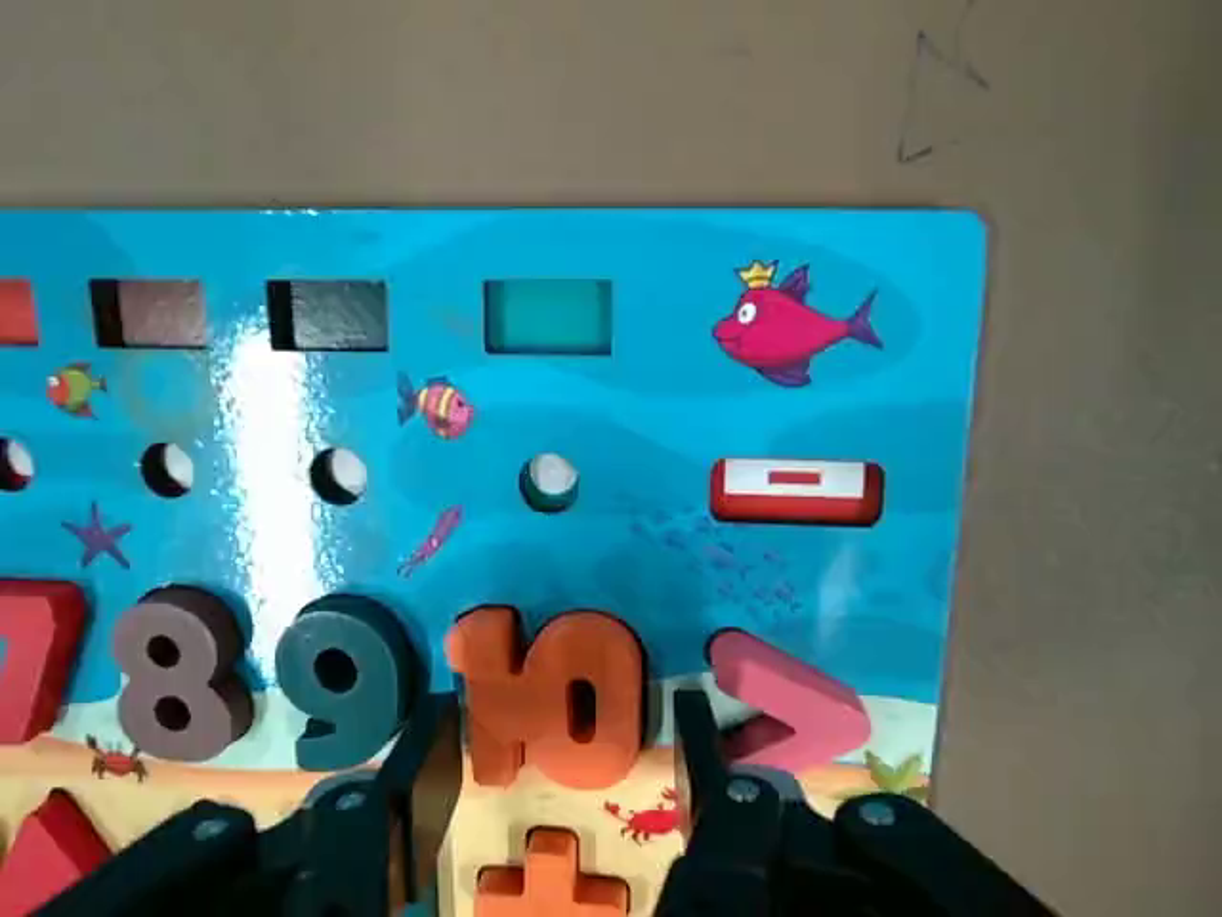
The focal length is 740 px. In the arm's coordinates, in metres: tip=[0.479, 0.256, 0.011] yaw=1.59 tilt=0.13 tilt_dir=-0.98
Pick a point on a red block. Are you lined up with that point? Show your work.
Red block: pixel (41, 612)
Spot straight below the gripper: (573, 720)
Gap right in the image ~ -0.118 m
Gap up in the image ~ 0.021 m
Image right, in the arm's axes = (cos(yaw), sin(yaw)) = (cos(1.59), sin(1.59)) = (-0.019, 1.000)
Image up, in the arm's axes = (-sin(yaw), cos(yaw)) = (-1.000, -0.019)
Move = gap right * image right + gap up * image up = -0.118 * (-0.019, 1.000) + 0.021 * (-1.000, -0.019) = (-0.019, -0.118) m
Goal = tip + move = (0.479, 0.256) + (-0.019, -0.118) = (0.460, 0.138) m
Length of the move = sqrt((-0.019)**2 + (-0.118)**2) = 0.120 m
Lined up (within 0.02 m)? 0.120 >= 0.02, so no
